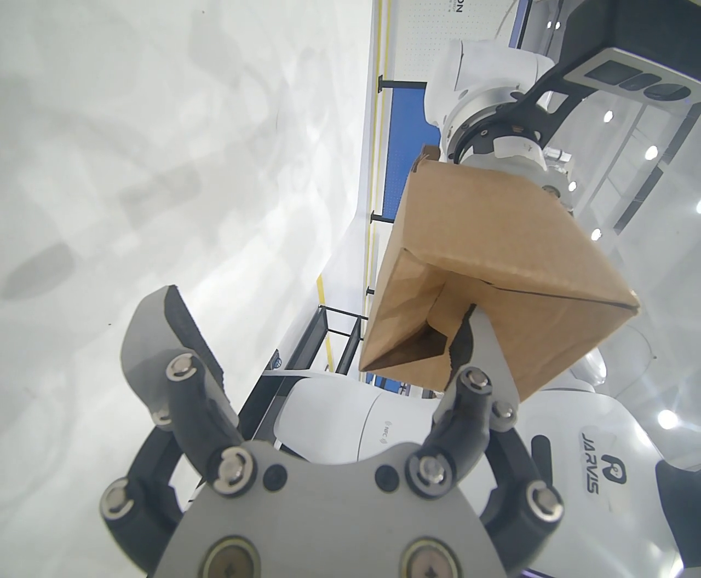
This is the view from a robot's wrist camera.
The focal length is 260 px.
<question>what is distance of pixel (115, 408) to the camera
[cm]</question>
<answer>17.5 centimetres.</answer>
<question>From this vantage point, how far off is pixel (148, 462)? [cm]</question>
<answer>7.3 centimetres.</answer>
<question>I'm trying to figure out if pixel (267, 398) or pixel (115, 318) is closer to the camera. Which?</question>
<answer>Pixel (115, 318).</answer>
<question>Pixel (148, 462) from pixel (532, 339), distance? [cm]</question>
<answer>14.1 centimetres.</answer>
